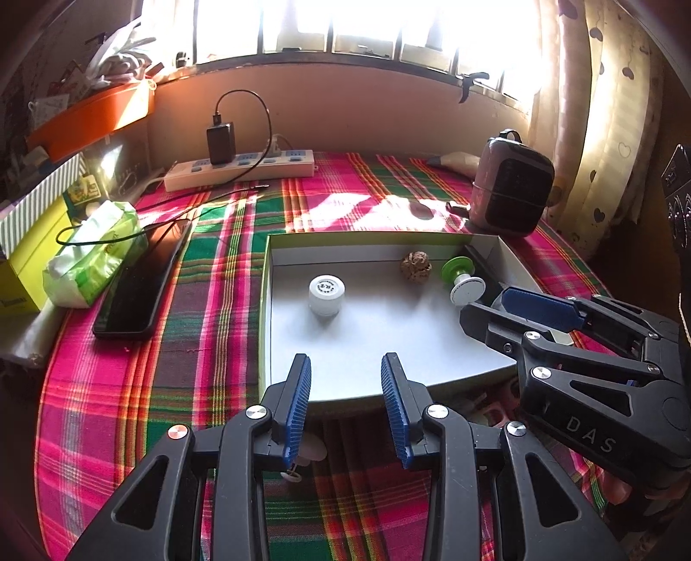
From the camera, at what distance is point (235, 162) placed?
0.364 meters

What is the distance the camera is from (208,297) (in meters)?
0.206

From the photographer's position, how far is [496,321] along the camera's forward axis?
0.116m

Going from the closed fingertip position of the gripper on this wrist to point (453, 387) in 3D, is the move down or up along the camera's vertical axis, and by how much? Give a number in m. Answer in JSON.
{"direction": "down", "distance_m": 0.020}

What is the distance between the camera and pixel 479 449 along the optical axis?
63 mm

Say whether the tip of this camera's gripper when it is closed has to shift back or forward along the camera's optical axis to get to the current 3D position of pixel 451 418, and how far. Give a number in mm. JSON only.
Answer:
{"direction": "back", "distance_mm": 58}

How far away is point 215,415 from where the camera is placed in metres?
0.142

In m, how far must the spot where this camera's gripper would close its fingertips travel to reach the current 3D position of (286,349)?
0.063

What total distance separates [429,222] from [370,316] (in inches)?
6.99

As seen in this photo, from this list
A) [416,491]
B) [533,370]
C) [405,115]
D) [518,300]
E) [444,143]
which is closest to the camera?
[533,370]

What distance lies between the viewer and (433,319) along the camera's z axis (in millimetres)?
209

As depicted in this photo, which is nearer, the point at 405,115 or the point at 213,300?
the point at 213,300

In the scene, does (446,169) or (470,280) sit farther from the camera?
(446,169)

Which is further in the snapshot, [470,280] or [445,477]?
[470,280]

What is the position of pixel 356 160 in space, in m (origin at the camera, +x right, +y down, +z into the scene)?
(0.022, -0.253, 0.465)

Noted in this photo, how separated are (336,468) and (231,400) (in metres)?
0.078

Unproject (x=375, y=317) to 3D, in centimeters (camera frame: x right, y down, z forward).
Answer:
(2.3, 1.9, 20.6)

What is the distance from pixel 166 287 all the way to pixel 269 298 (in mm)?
109

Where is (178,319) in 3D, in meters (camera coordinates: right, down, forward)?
(-0.137, 0.022, 0.187)

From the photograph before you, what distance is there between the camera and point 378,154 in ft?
1.655

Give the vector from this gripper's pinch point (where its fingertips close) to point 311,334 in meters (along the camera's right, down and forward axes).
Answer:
(-0.024, -0.005, 0.060)

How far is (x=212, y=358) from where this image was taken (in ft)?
0.555

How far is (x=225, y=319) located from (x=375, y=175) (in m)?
0.347

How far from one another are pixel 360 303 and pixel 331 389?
77 mm

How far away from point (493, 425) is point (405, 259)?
15.2cm

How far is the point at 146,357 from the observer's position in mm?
159

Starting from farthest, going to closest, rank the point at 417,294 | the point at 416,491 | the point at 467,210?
the point at 467,210 > the point at 417,294 > the point at 416,491
